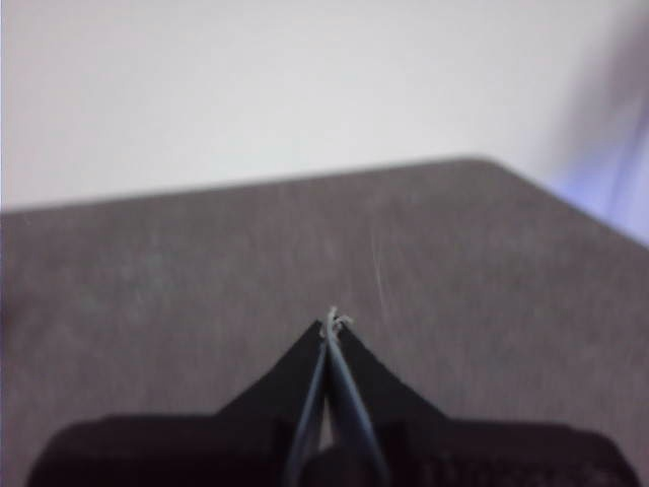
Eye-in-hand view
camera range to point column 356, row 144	0.761 m
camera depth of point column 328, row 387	0.120 m
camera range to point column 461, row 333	0.387 m
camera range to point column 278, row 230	0.590 m
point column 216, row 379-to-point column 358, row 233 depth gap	0.214 m
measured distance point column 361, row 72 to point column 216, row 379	0.526 m
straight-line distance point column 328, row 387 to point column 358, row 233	0.451 m
